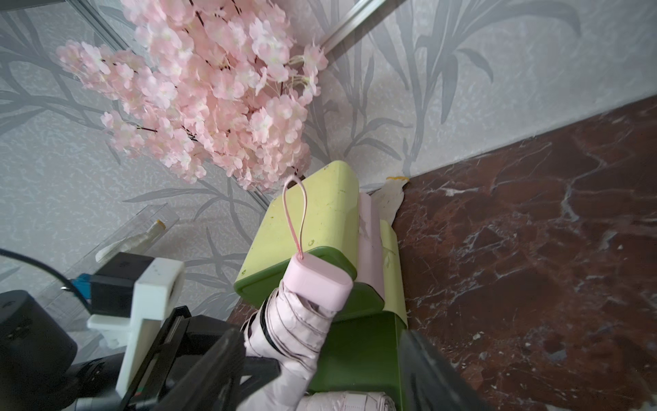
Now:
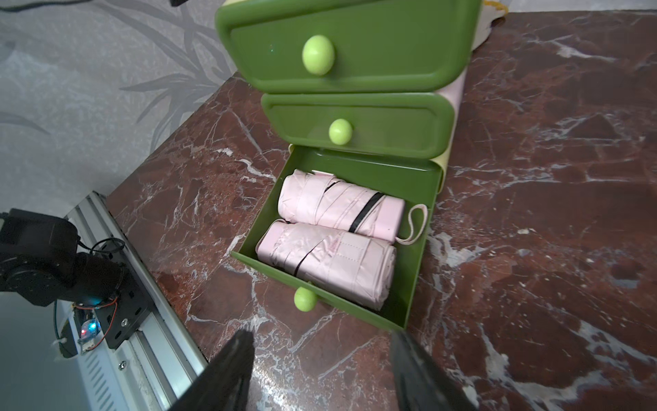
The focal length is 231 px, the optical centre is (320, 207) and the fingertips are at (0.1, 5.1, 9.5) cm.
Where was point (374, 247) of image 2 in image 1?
[370, 403]
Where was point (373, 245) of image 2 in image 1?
[369, 400]
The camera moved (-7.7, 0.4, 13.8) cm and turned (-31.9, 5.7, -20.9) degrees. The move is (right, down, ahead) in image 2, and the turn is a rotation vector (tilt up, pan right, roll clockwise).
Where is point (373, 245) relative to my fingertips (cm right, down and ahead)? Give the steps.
In image 1: (369, 400)
Lens distortion: small, but non-square pixels can throw off triangulation
Estimated depth ≈ 23.6 cm
Right of the camera ≈ 5.3 cm
Down from the camera ≈ 3.6 cm
Offset = (right, down, depth) − fingertips = (5.3, 3.6, 23.6) − (0.1, 5.1, 9.5) = (5.2, -1.5, 14.1) cm
If I closed now, would that point be between the fingertips? no
